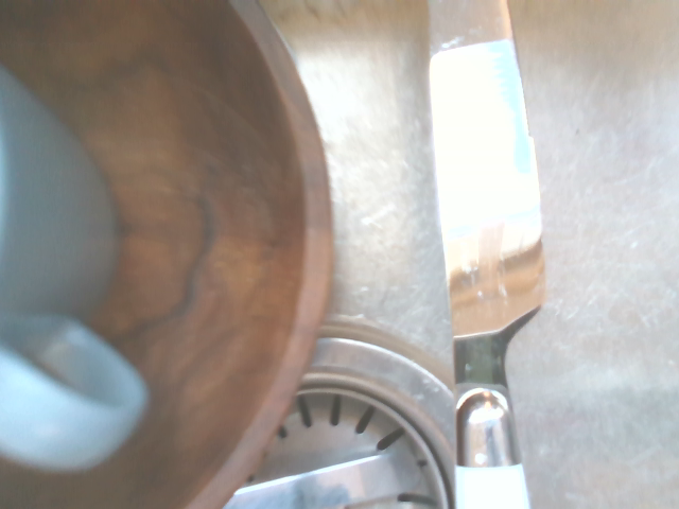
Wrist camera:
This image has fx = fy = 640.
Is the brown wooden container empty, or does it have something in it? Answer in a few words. Has something in it
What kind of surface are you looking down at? It is a scratched metal sink with a drain.
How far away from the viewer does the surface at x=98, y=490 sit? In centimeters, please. 16.6
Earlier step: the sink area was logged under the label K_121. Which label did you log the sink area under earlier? The sink area was logged under the label K_121.
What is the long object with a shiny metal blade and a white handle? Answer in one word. Knife
